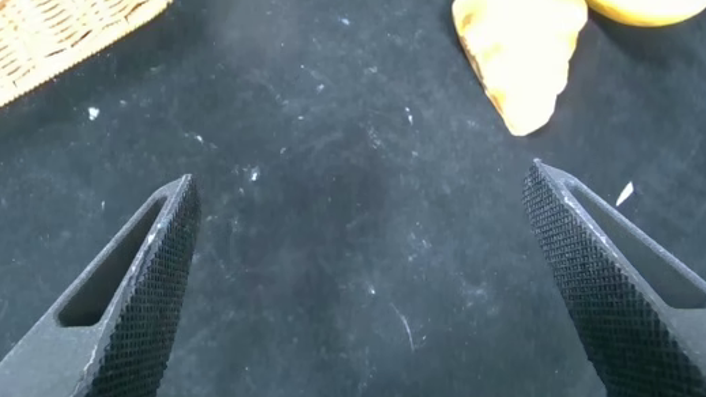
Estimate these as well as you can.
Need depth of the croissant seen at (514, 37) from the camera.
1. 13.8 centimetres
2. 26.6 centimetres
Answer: 2
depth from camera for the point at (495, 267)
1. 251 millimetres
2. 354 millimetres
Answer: 1
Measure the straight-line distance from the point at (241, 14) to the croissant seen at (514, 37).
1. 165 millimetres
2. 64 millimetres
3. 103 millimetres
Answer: 1
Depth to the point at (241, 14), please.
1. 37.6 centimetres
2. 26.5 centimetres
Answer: 2
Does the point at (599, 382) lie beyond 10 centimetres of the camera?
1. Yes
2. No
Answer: 1
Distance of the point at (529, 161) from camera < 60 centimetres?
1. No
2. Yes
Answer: 2
